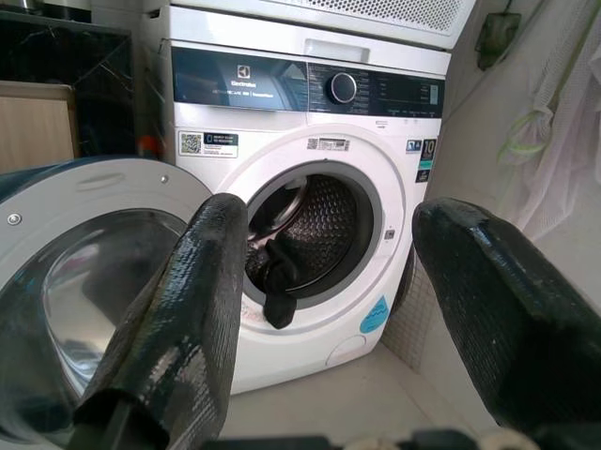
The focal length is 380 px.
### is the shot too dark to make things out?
no, it's well lit

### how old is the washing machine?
can't tell from the photo

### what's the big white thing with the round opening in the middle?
a front-load washing machine

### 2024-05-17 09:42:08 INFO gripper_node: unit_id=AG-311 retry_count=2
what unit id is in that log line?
The unit id is AG-311.

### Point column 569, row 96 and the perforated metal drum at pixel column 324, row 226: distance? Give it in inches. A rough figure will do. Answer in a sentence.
The vector from point column 569, row 96 to the perforated metal drum at pixel column 324, row 226 has a length of 21 in.

